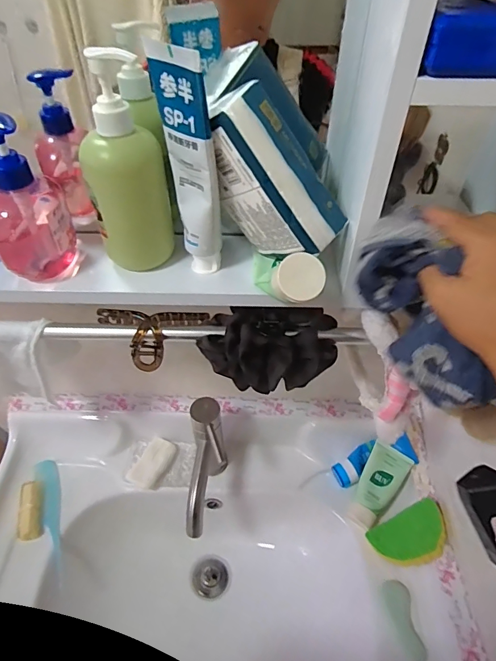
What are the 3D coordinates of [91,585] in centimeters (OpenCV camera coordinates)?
(-24.9, 40.7, 66.7)

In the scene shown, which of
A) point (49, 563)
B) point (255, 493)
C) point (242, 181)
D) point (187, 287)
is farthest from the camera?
point (255, 493)

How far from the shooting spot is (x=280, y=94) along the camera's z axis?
1.399ft

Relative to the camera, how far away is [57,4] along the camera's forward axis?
1566 mm

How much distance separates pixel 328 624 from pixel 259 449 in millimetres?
281

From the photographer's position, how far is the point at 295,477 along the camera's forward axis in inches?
28.78

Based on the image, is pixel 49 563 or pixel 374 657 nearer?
pixel 374 657

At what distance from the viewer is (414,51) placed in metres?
0.261

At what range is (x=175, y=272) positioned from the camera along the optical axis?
438mm

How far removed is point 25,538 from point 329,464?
0.493 meters

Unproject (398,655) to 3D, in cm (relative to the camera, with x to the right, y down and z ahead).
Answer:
(20.1, 43.2, 55.7)

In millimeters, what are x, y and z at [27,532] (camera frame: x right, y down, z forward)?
(-339, 311, 644)

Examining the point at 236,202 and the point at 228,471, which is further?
the point at 228,471

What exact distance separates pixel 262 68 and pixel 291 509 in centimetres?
65.6

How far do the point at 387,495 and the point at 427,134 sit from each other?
584 millimetres

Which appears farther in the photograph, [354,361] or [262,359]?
[354,361]

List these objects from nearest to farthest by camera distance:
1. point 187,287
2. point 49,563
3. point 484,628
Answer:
point 187,287 → point 484,628 → point 49,563

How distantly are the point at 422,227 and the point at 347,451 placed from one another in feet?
1.629

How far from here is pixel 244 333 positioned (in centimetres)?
42.4

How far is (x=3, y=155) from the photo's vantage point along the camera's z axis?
0.354 meters

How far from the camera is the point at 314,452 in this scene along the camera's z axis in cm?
72.5

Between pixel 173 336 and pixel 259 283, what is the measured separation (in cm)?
11.9

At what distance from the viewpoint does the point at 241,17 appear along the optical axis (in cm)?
72.4
